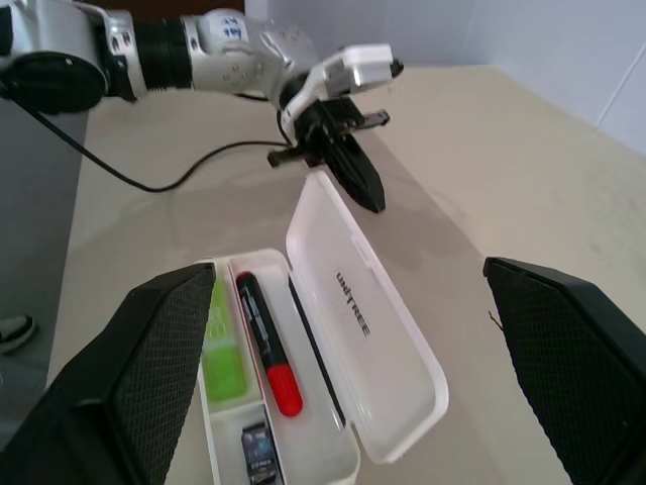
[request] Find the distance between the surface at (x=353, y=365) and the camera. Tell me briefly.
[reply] The surface at (x=353, y=365) sits about 26.1 centimeters away.
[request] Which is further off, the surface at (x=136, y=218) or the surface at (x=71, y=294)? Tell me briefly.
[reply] Looks like the surface at (x=136, y=218).
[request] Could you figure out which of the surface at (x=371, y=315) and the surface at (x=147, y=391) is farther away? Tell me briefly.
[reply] the surface at (x=371, y=315)
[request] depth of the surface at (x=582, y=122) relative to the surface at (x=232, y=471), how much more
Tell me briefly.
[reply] by 41.3 centimeters
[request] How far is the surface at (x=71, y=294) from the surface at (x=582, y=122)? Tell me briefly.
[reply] Close to 75.1 centimeters.
